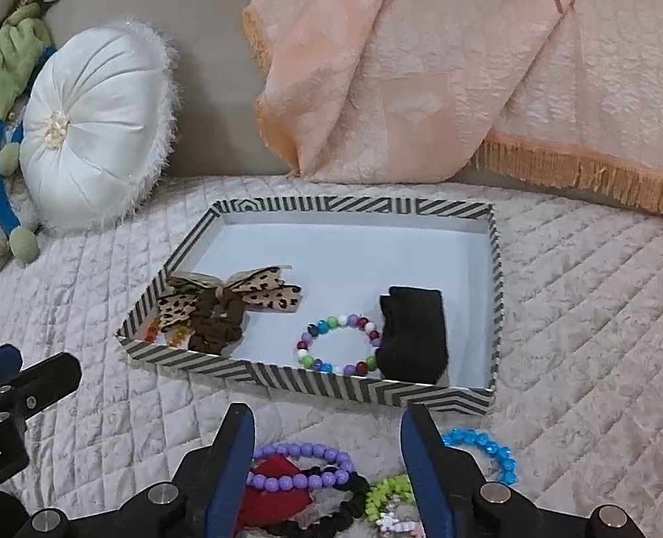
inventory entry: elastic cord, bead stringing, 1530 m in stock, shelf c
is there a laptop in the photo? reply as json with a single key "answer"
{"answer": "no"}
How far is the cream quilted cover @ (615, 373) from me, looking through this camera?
~26.2 cm.
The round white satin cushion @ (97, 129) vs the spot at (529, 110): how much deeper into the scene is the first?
~12.4 cm.
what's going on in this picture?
a robot gripper is reaching over a quilted cover where bracelets and hair accessories lie in and around a shallow striped box.
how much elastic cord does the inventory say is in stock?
there's 1530 m of elastic cord in stock.
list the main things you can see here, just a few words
box lid, beaded bracelets, bow, black cloth, cushion, throw, gripper
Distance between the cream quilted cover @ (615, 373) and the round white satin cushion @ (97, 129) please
~70.5 cm.
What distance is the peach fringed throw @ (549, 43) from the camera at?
~35.4 cm.
